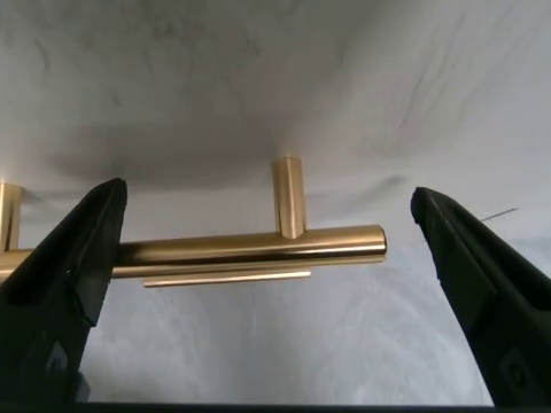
Query: What's the z-distance of the point at x=250, y=325 from the camera? Report lengths in cm. Number only.
Result: 49.8
Query: I'd like to know the distance between the point at x=351, y=349 and the point at x=115, y=351. Report lengths in cm. Number only.
Result: 31.4
Query: dist the point at x=170, y=372 to the point at x=250, y=325? Report lengths in cm. Number only.
Result: 12.3
Query: Need depth of the point at x=115, y=351 from the camera. Report lengths in cm. Number only.
Result: 48.8
Query: So how far is the point at x=451, y=389 from the point at x=354, y=302? Report lengths in cm. Number only.
Result: 15.4
